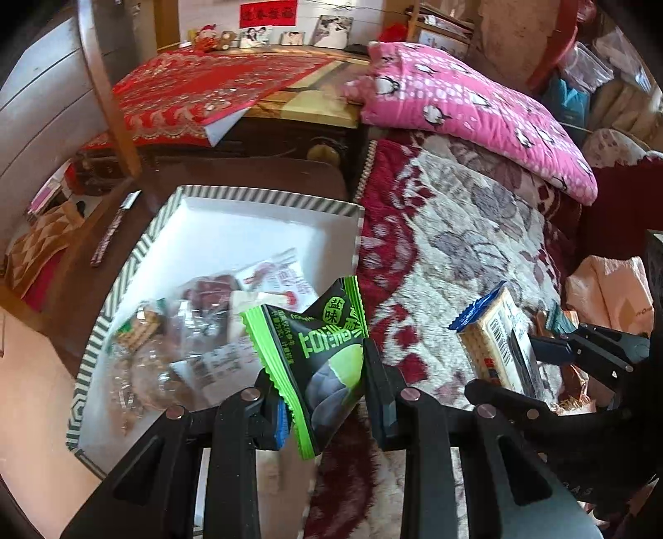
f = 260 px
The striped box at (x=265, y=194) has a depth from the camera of 10.3 in.
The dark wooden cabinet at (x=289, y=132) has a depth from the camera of 19.9 in.
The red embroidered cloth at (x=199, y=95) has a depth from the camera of 19.7 in.
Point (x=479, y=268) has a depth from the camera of 10.7 in.
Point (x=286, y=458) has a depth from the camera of 6.2 in.
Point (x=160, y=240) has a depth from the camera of 9.6 in.
